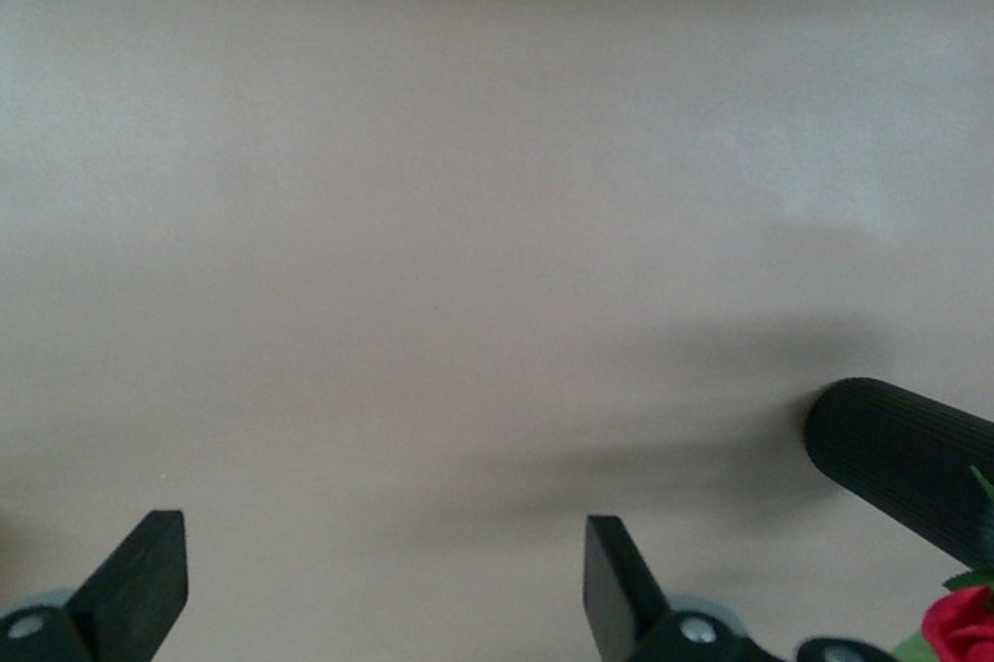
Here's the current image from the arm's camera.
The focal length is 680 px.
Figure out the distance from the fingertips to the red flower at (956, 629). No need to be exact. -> 30 cm
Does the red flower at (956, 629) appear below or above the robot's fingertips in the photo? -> below
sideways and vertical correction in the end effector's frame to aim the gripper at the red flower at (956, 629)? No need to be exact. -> right: 25 cm and down: 11 cm
